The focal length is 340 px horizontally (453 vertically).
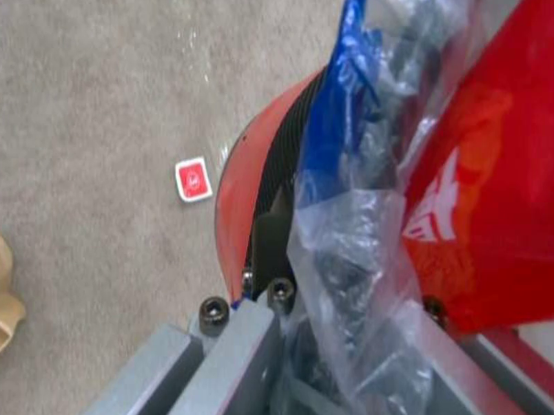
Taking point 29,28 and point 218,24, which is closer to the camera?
point 29,28

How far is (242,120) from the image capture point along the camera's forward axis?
58.0cm

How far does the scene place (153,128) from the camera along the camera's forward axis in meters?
0.504

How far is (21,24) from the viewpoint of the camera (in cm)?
45.4

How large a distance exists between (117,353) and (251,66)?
41.2 cm

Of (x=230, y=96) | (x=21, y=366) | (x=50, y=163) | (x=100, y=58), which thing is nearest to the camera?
(x=21, y=366)

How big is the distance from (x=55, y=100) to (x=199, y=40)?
234 mm

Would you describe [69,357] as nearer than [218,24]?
Yes

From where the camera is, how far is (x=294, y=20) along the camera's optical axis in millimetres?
688

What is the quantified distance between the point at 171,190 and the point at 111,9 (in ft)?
0.778

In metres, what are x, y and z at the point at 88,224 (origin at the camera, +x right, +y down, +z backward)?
(-0.254, 0.017, -0.443)

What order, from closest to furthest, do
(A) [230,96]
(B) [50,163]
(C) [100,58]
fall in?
(B) [50,163], (C) [100,58], (A) [230,96]

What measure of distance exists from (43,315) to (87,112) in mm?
214

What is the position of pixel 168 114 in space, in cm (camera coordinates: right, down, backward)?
(-17.0, -10.9, -52.0)

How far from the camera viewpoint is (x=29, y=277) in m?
0.404

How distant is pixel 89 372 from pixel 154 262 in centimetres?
12.8

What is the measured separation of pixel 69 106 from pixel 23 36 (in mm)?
95

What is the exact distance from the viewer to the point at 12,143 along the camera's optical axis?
42.3cm

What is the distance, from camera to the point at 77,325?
0.416 meters

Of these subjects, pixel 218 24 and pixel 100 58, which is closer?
pixel 100 58

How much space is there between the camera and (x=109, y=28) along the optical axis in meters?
0.507

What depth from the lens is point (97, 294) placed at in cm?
43.2

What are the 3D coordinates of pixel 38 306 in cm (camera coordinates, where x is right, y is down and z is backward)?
(-29.4, 9.2, -40.3)
